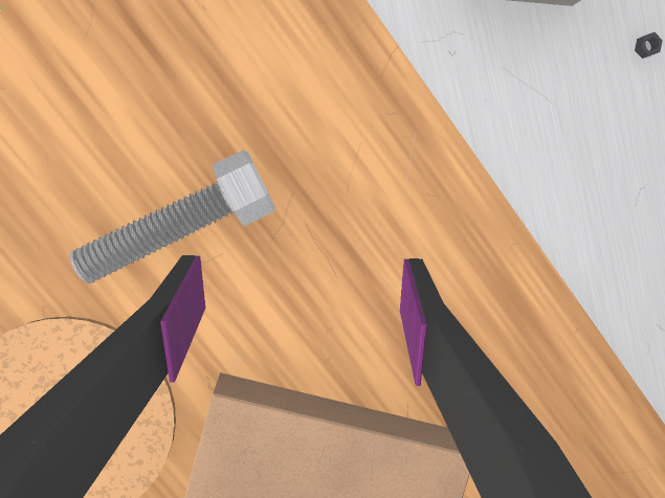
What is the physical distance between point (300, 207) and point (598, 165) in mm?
144

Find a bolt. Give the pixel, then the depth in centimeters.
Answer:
(179, 219), 21.3 centimeters

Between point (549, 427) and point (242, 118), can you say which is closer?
point (242, 118)

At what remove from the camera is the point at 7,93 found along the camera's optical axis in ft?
0.721

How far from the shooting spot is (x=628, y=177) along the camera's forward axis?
25.3 centimetres

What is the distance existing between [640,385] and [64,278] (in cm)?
27.9

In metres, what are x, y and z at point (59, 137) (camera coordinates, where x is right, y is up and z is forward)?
(-0.117, 0.048, 0.223)

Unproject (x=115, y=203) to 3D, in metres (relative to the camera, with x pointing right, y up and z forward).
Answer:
(-0.094, 0.020, 0.228)

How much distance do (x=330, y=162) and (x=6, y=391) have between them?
172mm

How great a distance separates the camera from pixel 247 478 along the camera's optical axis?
0.706 feet

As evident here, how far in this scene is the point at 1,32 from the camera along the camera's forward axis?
8.56 inches

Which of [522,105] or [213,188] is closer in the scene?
[213,188]

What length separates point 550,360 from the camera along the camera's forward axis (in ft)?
0.836

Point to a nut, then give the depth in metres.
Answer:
(654, 45), 0.247 metres

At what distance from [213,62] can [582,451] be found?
10.05 inches

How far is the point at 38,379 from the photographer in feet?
0.743

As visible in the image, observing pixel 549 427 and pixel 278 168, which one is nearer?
pixel 278 168

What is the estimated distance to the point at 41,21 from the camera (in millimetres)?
219

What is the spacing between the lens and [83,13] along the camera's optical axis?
22.0cm
